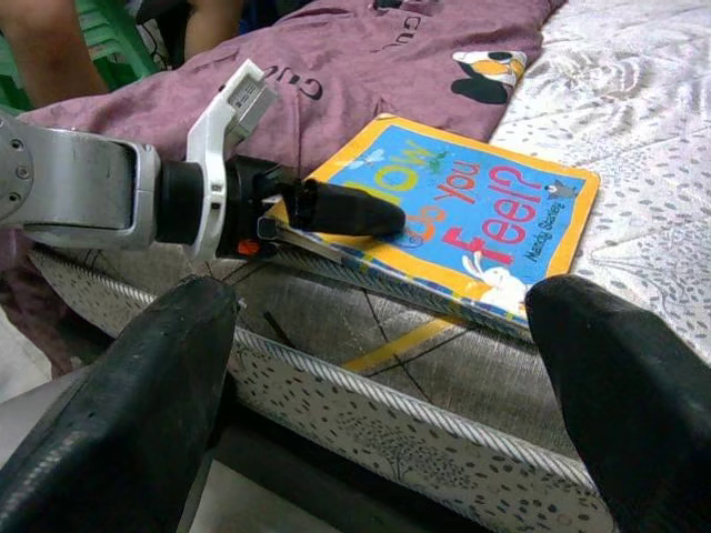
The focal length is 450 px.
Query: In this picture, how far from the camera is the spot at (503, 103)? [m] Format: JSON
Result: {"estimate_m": 0.454}
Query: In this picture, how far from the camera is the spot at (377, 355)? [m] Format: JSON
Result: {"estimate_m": 0.282}
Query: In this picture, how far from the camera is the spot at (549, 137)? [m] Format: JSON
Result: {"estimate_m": 0.413}
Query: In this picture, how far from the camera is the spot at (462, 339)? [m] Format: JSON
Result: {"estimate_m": 0.256}
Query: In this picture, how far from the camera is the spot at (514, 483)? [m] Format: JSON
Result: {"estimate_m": 0.276}
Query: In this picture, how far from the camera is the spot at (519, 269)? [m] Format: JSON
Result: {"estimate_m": 0.268}
